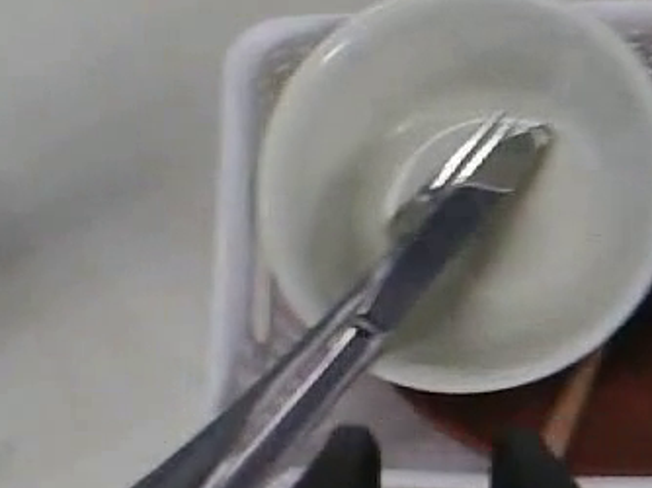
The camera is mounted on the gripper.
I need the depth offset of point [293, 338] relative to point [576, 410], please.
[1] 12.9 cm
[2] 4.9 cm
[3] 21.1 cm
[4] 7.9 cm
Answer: 2
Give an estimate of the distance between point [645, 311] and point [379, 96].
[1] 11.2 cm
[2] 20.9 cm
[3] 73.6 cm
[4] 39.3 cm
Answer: 1
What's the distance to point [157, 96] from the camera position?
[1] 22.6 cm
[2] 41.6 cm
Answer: 2
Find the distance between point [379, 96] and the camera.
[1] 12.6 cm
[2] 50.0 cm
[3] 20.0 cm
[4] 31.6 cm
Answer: 4
